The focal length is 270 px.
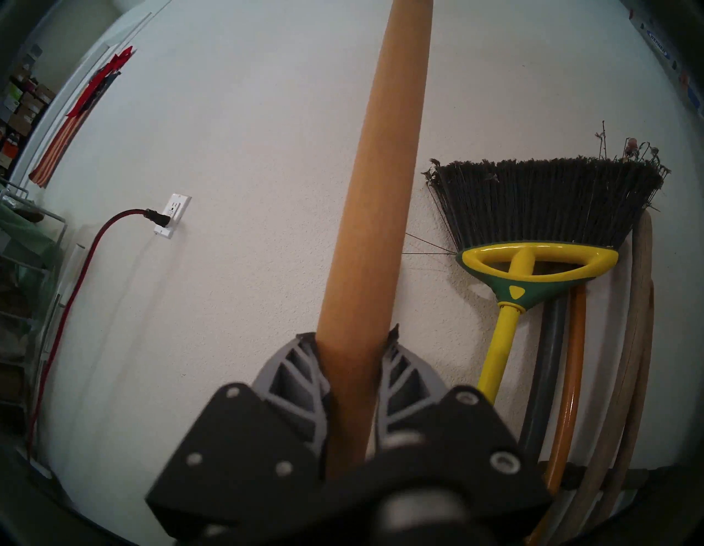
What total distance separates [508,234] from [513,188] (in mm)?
81

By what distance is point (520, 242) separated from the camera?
0.338 meters

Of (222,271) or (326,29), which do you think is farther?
(326,29)

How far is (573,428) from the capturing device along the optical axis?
0.860 ft

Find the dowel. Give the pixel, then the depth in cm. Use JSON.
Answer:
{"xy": [375, 198], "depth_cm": 10.9}

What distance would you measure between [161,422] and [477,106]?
904 millimetres

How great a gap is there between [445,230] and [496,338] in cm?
20.7

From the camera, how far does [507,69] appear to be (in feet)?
1.686

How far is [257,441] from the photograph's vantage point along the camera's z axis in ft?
0.190

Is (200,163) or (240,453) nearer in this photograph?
(240,453)

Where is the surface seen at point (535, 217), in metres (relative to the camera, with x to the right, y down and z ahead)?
(0.260, -0.070, 0.347)

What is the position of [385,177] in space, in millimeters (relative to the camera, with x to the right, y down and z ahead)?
(16, -38, 111)

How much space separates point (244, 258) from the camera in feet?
1.723

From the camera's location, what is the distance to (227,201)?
1.898 feet

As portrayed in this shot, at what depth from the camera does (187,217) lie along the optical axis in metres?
0.596

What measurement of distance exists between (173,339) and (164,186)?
40.5 centimetres

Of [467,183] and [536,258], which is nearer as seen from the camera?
[536,258]

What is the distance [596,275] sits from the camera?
0.951ft
